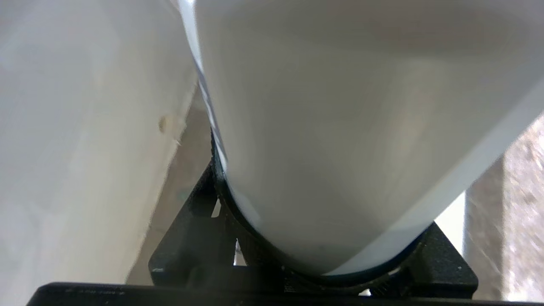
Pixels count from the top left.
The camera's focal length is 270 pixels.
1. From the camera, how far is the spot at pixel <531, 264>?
8.7 in.
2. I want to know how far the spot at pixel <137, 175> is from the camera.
12.1 in.
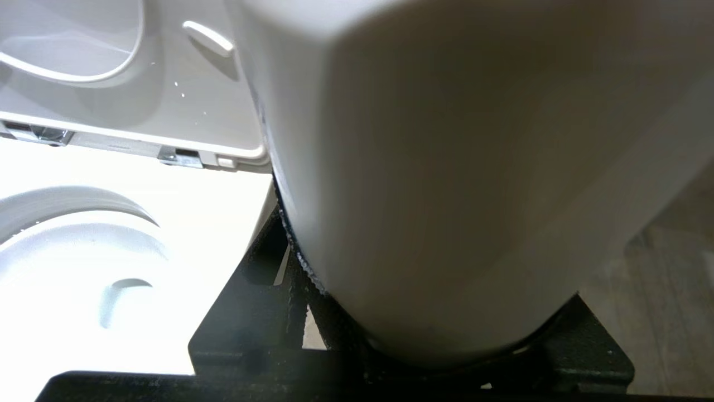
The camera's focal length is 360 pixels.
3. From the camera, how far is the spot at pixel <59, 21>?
13.5 in.
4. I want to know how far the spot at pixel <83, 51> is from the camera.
14.2 in.
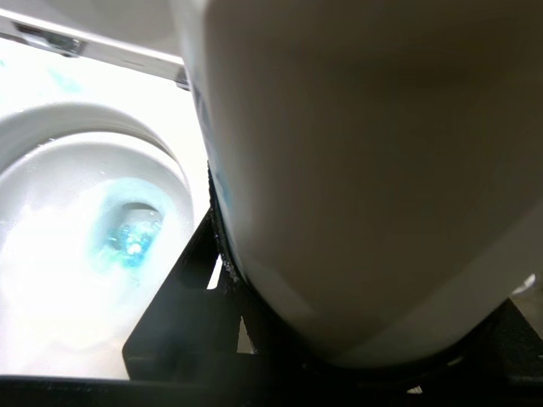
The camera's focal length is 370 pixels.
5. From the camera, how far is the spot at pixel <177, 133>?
16.0 in.
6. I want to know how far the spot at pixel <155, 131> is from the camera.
16.1 in.
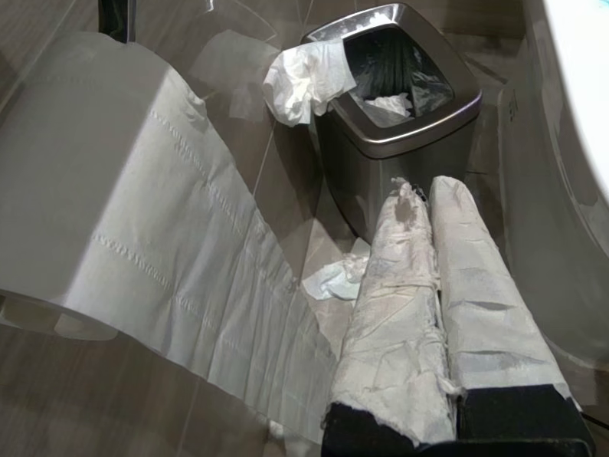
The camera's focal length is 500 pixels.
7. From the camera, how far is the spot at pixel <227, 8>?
19.4 in.
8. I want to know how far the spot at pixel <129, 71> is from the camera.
7.9 in.
